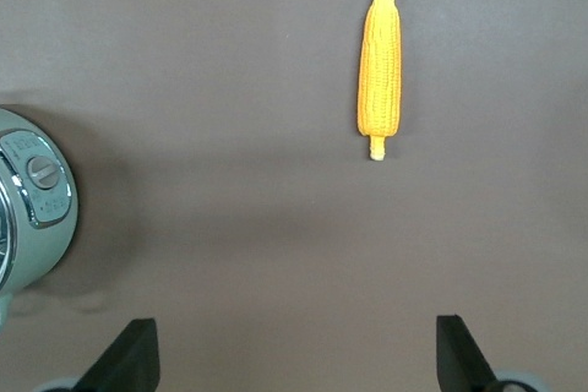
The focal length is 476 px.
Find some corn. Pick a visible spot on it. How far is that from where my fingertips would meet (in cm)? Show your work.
Where the fingertips would meet: pixel (298, 322), depth ≈ 16.4 cm
Corn: pixel (379, 74), depth ≈ 54.4 cm
Ahead = object depth − fingertip depth = 54.4 − 16.4 = 38.0 cm
Right of the fingertips ≈ 6.7 cm
Down from the fingertips ≈ -14.7 cm
Straight-line distance = √(ahead² + right² + down²) = √(38.0² + 6.7² + (-14.7)²) = 41.3 cm
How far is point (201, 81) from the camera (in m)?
0.597
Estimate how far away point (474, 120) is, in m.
0.582
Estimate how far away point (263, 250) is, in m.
0.624
